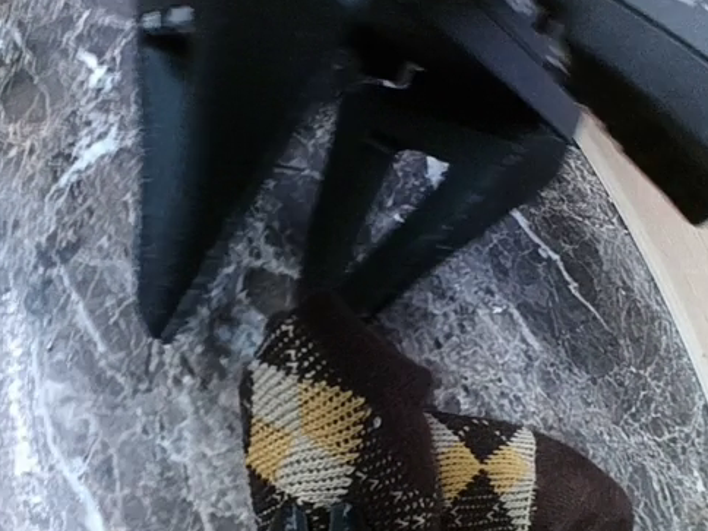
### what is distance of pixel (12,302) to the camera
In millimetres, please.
~117 millimetres

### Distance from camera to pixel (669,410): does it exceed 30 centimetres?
nope

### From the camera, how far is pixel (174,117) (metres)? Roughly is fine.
~0.09 metres

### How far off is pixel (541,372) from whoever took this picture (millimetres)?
~151 millimetres

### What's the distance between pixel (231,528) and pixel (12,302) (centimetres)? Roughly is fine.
~9 centimetres

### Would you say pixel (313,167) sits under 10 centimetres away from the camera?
nope

